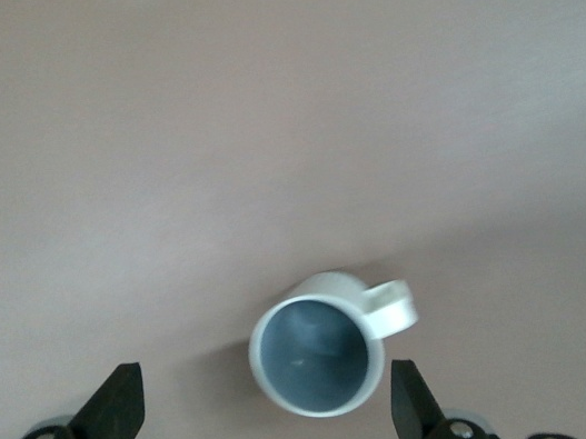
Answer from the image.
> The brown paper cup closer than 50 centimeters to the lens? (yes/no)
I don't see a brown paper cup.
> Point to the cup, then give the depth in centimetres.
(315, 358), 33.1 centimeters
